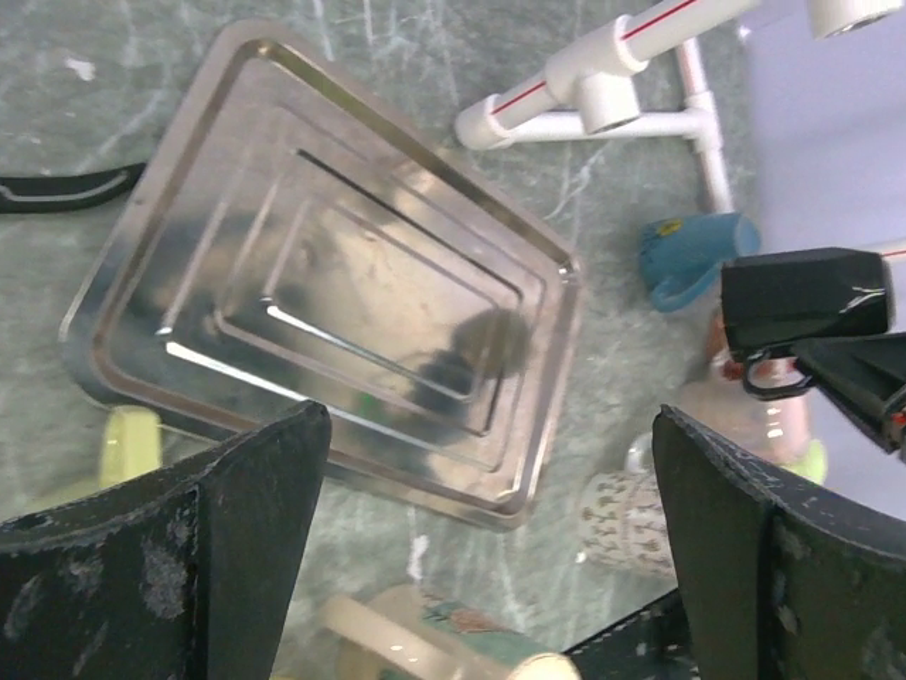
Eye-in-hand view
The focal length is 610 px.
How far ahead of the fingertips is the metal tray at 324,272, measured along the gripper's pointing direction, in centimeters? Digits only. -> 21.2
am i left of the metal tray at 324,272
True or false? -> False.
